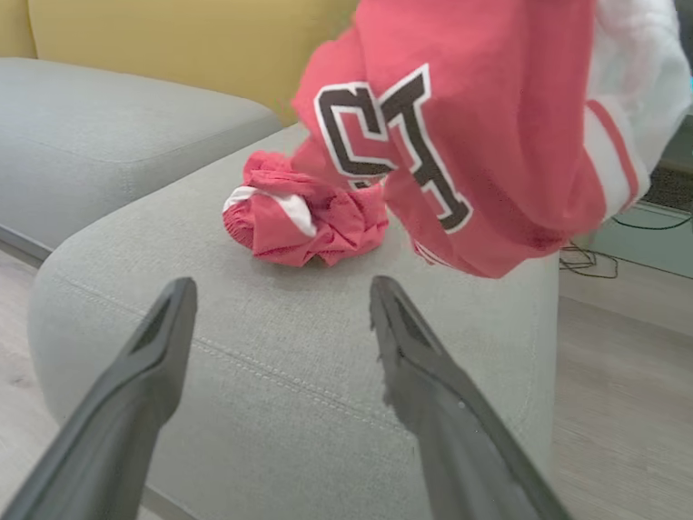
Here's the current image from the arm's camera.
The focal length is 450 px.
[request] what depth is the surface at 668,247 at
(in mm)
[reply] 1318
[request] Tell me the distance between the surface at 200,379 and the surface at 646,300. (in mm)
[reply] 1182
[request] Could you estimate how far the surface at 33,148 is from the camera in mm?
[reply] 791
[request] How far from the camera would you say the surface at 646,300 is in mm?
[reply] 1185
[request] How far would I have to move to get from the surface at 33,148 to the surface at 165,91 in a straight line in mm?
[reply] 390
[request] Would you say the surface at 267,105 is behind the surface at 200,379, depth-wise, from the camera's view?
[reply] Yes
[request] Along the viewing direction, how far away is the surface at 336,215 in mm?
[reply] 438
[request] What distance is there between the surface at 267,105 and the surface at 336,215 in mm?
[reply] 863
